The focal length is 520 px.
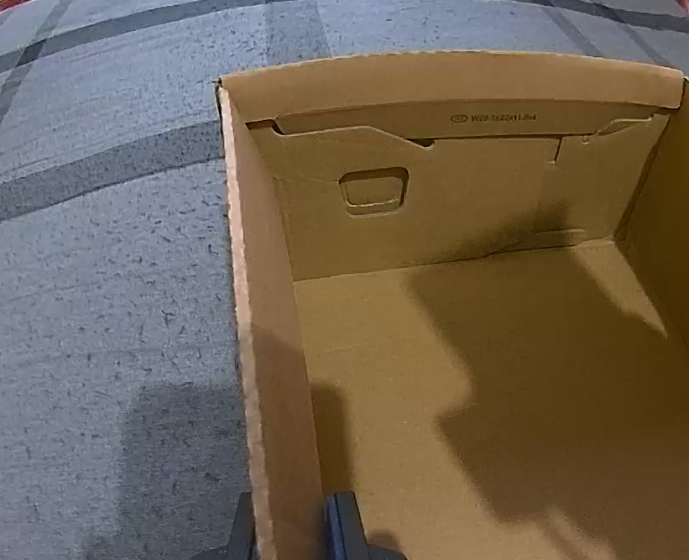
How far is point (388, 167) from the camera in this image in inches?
8.56

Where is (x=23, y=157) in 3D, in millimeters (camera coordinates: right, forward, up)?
(-255, 358, 112)

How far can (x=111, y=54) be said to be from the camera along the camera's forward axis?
1.507 ft

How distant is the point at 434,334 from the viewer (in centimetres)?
23.6

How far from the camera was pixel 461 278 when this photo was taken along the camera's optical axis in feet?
0.84

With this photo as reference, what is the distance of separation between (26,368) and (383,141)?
0.673ft

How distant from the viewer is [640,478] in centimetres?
18.8

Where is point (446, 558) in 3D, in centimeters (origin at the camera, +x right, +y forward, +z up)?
(4.0, 17.1, -10.2)

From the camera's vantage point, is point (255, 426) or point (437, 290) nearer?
point (255, 426)

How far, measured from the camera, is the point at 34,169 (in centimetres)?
34.4

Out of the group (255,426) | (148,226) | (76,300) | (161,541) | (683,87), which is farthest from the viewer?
(148,226)

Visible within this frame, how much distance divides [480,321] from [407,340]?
0.04m

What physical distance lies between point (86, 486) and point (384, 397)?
0.444 feet

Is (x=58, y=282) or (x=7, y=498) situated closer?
(x=7, y=498)

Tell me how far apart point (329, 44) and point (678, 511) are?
43.8cm

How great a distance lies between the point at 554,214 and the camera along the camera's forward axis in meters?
0.26

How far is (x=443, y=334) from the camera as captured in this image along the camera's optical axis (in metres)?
0.24

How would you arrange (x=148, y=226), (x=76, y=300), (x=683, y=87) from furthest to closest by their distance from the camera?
(x=148, y=226) > (x=76, y=300) > (x=683, y=87)

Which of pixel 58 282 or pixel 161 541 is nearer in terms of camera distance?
pixel 161 541

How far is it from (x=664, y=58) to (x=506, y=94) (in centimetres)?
48.4

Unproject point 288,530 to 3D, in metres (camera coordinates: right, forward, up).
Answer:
(-0.010, 0.090, -0.048)

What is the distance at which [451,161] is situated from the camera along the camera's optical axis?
0.724 ft

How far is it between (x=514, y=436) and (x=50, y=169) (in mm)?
357
